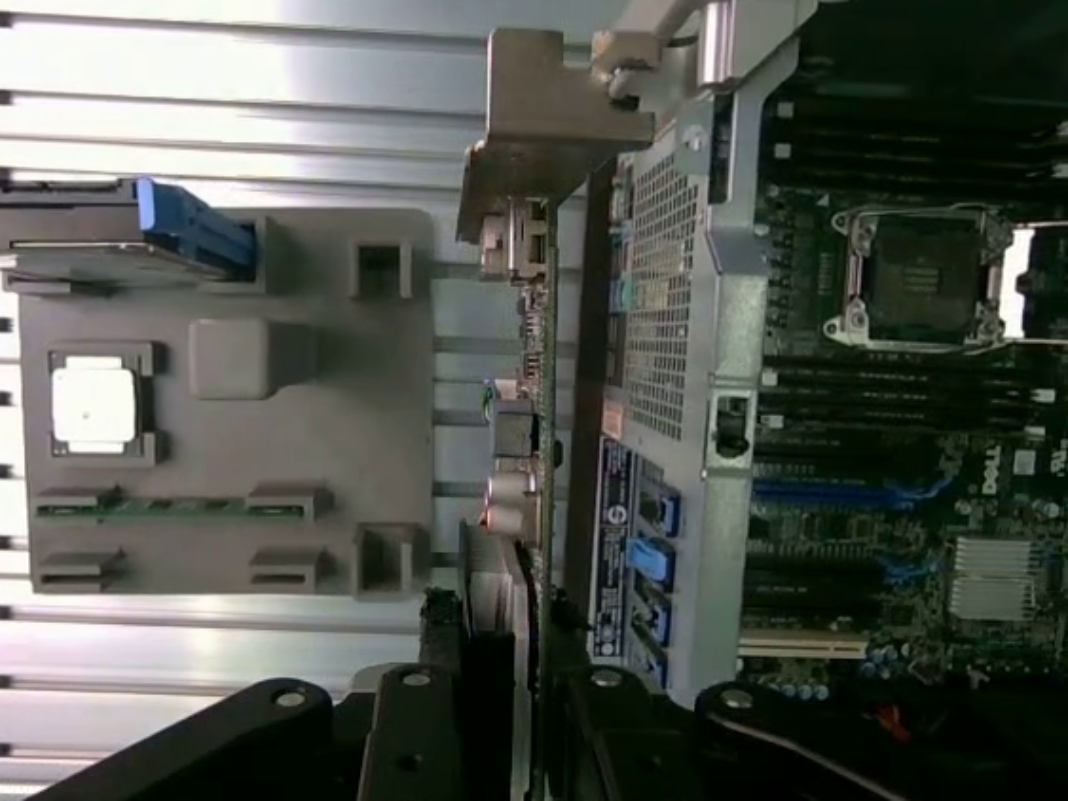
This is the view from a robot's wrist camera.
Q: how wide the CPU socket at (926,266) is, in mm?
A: Approximately 81 mm.
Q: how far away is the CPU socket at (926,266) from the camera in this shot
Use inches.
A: About 15.4 in.
